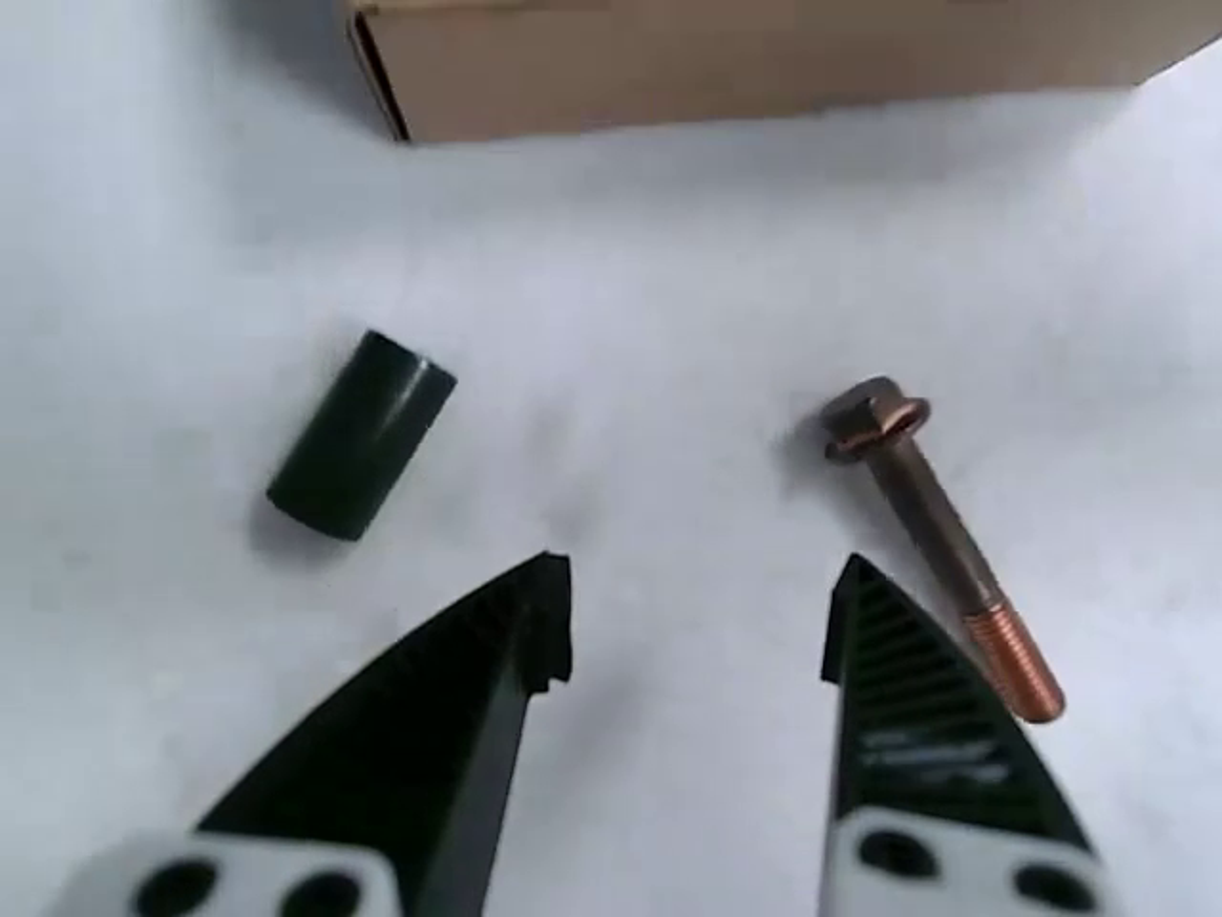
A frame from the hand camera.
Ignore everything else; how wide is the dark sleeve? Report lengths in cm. 1.9
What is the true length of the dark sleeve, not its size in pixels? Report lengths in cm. 3.5
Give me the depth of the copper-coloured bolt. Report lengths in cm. 16.5
